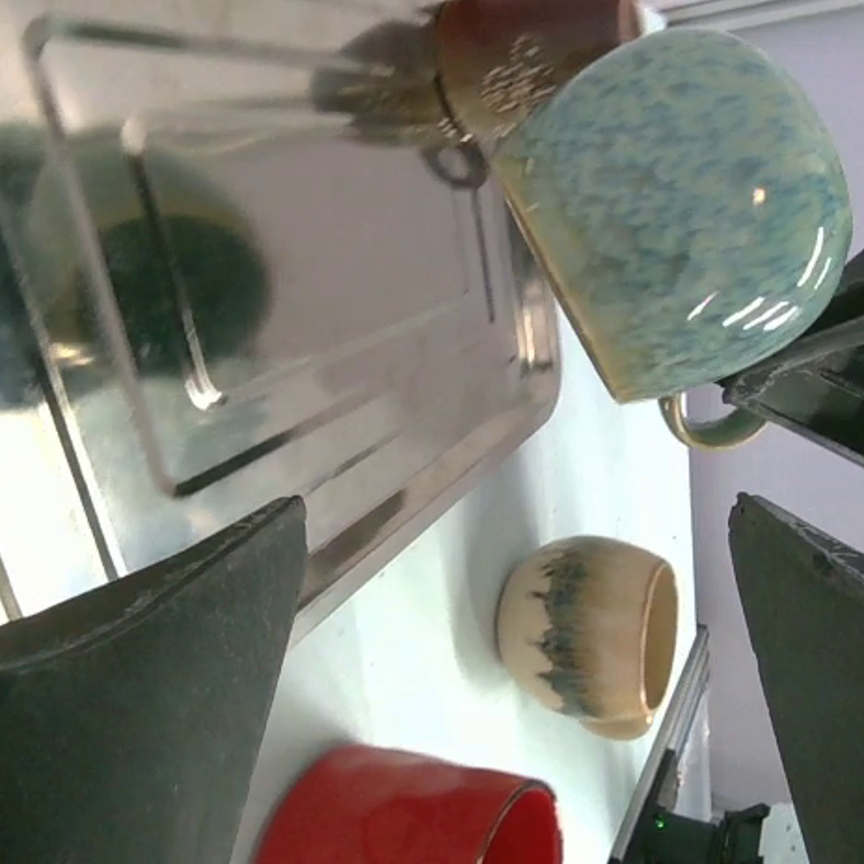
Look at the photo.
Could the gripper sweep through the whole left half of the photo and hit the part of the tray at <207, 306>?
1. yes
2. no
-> 1.
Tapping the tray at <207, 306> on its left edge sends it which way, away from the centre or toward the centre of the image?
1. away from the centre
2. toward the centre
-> 2.
